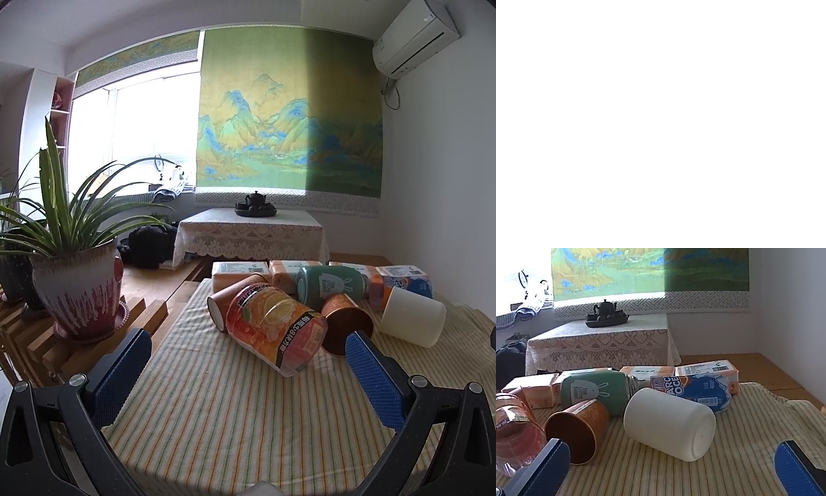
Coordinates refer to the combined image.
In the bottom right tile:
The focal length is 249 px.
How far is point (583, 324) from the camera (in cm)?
142.6
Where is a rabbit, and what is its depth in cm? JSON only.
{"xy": [594, 392], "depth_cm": 36.6}
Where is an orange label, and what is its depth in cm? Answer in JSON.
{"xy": [511, 439], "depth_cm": 23.3}
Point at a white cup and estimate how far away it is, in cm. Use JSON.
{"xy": [670, 429], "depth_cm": 26.5}
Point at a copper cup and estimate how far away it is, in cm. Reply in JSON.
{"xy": [578, 429], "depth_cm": 29.6}
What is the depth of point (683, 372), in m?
0.46
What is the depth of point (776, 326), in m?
1.53
